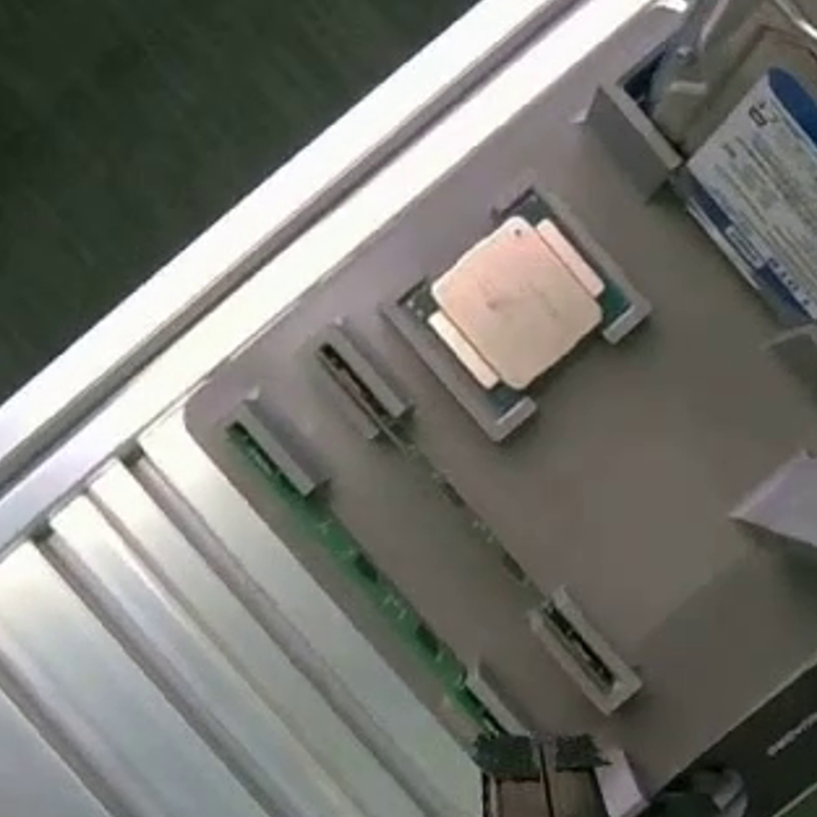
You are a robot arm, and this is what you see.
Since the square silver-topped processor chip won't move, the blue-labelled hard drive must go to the left in the image to meet it.
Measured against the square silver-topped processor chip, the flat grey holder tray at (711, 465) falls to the right in the image.
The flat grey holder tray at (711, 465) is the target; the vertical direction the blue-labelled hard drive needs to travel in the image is down.
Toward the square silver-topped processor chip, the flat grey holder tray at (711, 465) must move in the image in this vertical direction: up.
